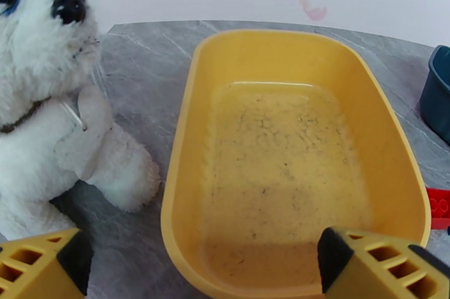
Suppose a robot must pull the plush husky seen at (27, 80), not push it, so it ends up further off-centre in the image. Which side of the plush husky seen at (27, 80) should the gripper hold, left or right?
Left
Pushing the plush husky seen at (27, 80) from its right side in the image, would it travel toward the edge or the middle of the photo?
The edge
